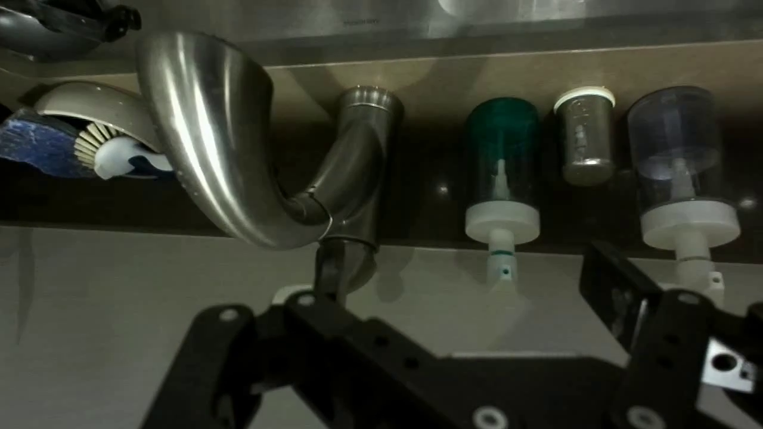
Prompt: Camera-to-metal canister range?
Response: About 343 millimetres

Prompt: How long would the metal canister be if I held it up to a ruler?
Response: About 81 millimetres

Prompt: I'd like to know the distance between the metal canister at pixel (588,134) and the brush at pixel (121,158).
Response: About 441 millimetres

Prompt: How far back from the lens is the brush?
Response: About 448 millimetres

